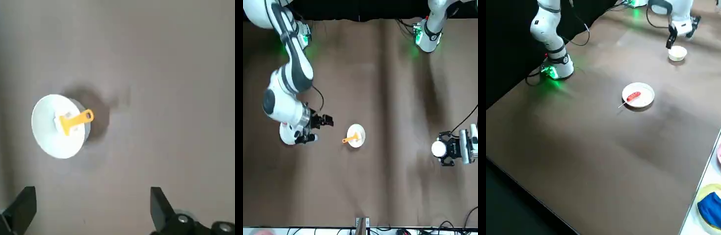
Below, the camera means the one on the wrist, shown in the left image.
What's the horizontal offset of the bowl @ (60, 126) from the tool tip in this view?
Maybe 8.2 cm left.
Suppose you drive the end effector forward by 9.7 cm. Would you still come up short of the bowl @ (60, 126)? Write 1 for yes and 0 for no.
1
